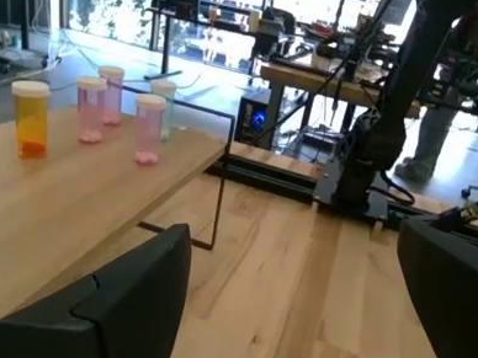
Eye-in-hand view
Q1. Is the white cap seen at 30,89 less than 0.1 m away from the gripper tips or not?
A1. No.

